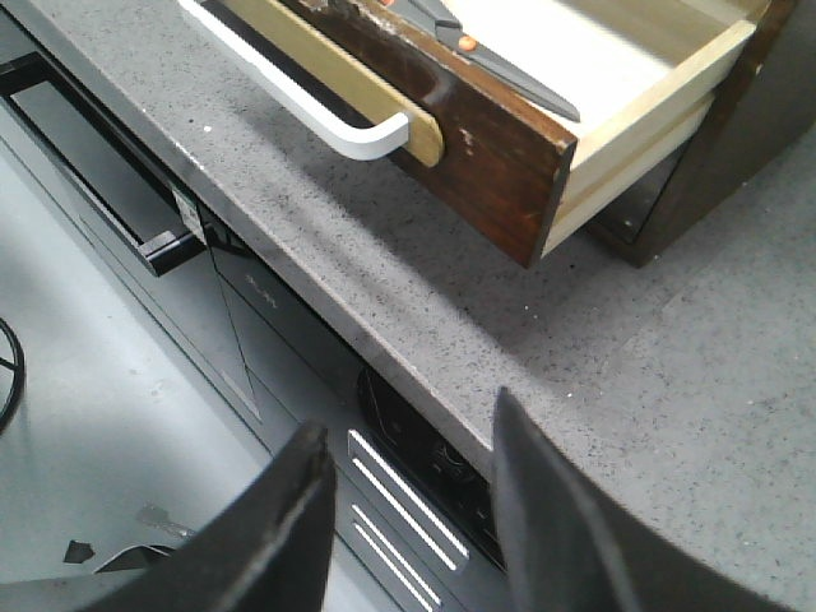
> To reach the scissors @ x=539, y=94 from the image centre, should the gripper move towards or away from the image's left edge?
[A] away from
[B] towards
A
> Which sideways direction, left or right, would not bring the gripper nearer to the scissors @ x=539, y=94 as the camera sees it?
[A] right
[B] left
B
